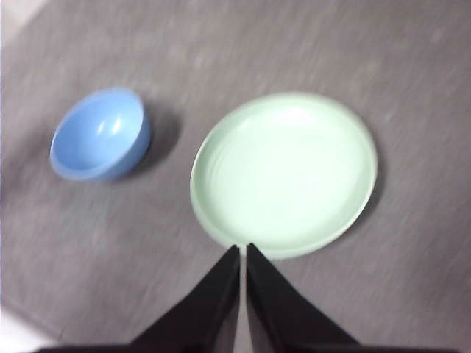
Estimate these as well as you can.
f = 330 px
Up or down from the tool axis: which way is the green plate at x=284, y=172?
down
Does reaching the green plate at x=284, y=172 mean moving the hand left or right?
right
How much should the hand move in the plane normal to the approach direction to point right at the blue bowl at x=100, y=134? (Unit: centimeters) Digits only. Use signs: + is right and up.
-20.6, -4.8
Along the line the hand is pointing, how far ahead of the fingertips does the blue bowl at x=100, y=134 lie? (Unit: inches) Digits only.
14.6
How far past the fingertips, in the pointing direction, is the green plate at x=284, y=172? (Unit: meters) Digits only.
0.250
